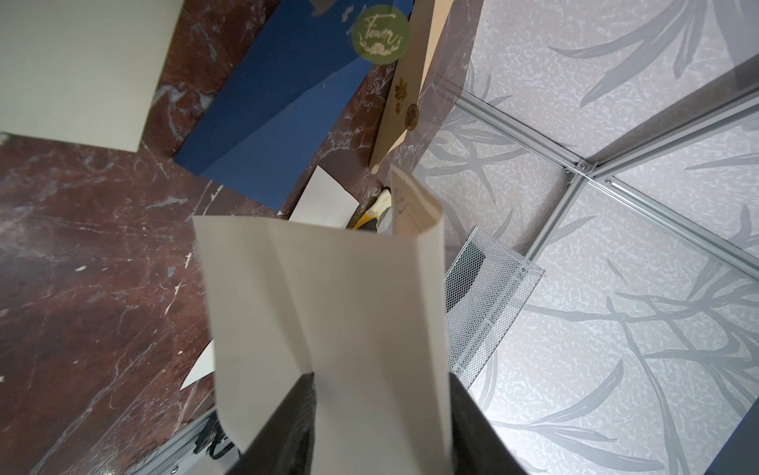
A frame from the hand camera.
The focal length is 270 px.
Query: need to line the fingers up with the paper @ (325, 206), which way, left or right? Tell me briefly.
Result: For alignment with the paper @ (325, 206), the direction of travel is left.
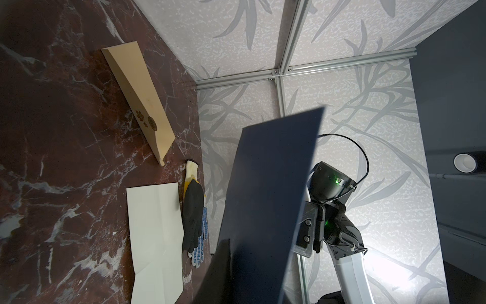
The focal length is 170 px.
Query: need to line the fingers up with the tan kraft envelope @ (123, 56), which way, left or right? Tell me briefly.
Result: For alignment with the tan kraft envelope @ (123, 56), the direction of travel is left.
